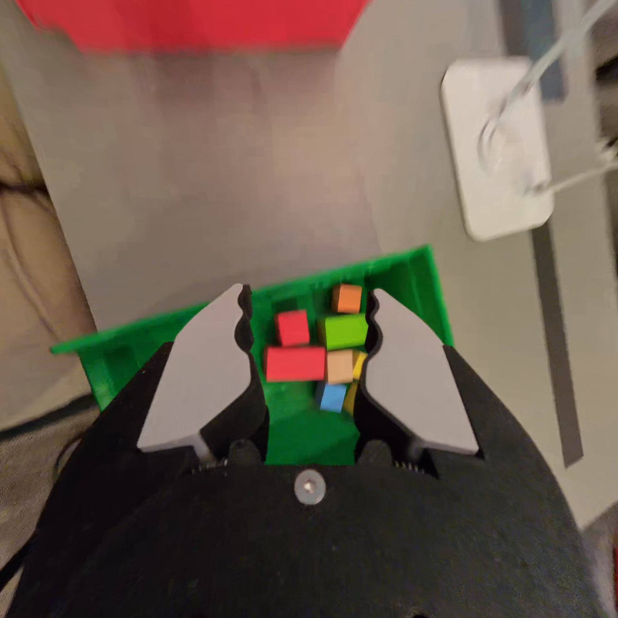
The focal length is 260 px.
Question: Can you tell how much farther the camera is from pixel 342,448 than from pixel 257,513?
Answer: 260 mm

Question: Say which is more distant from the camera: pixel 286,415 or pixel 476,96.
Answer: pixel 476,96

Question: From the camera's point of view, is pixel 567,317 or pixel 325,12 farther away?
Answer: pixel 567,317

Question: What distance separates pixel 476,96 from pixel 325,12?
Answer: 234 mm

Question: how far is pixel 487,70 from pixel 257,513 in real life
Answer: 539 mm

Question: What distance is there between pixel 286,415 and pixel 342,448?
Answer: 79 mm

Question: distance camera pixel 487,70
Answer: 355 mm

